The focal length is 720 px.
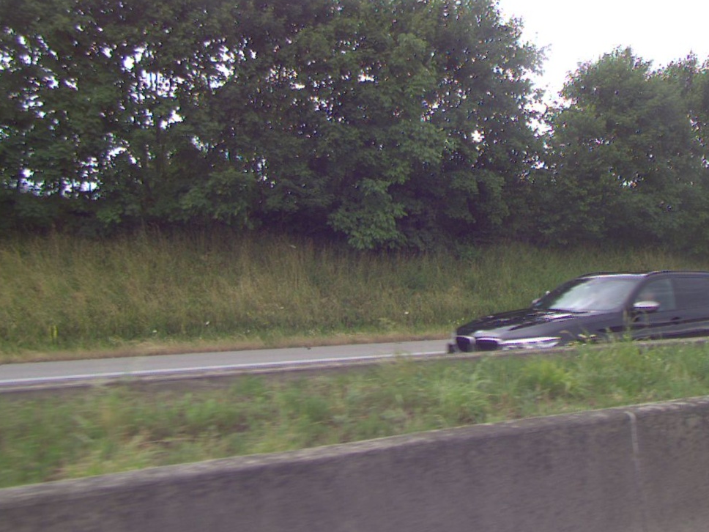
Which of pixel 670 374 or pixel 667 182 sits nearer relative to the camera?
pixel 670 374

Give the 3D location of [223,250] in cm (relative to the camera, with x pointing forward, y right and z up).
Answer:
(2287, -414, 46)

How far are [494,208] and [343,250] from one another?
603 cm

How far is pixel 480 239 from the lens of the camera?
28.7 meters

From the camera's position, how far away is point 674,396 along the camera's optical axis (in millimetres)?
3281

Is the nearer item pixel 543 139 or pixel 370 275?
pixel 370 275

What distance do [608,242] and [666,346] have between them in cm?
2822

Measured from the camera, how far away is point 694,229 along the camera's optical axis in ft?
115

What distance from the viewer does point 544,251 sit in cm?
2924

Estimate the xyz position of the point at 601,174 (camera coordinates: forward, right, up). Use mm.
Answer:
(28318, 9822, 3518)

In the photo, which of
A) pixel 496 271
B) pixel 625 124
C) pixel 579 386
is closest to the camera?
pixel 579 386

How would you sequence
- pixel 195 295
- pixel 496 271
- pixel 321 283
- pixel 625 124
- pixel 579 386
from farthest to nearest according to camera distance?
pixel 625 124
pixel 496 271
pixel 321 283
pixel 195 295
pixel 579 386

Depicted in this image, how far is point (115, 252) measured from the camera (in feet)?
69.2

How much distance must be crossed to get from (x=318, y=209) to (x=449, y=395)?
21.7 m

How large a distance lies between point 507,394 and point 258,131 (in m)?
18.9

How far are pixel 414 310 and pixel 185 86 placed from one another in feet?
31.1

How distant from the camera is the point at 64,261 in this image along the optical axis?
65.8ft

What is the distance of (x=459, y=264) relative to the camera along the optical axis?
2628cm

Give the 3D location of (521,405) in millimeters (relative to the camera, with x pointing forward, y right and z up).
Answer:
(3379, 786, -628)

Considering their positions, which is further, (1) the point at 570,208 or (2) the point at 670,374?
(1) the point at 570,208

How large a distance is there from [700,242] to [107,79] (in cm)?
2919

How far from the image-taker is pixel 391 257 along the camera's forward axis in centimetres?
2486

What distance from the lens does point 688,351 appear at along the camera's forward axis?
459 cm
